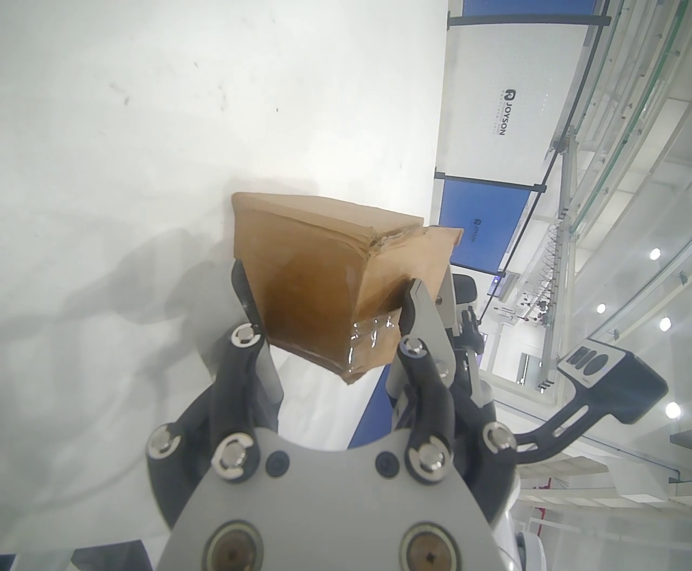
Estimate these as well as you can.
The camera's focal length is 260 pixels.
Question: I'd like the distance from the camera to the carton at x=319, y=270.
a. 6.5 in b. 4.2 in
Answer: b.

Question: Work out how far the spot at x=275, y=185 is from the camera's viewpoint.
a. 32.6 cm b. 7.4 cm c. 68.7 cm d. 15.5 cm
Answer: d.

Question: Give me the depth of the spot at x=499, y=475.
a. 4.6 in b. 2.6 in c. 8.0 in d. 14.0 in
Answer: b.

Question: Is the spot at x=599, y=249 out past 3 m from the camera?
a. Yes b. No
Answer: a.

